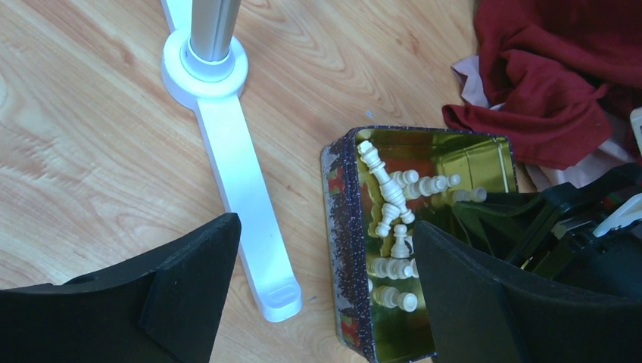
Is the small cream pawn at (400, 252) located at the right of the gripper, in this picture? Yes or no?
yes
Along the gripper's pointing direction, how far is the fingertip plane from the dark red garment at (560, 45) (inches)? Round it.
9 inches more.
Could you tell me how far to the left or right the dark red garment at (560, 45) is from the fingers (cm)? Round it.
Something like 23 centimetres right.
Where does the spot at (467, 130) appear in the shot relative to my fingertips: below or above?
In the shot, the spot at (467, 130) is above the fingertips.
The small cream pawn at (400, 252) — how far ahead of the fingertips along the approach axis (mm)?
Still 45 millimetres.
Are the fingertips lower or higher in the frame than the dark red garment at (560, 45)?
The fingertips are lower in the frame.
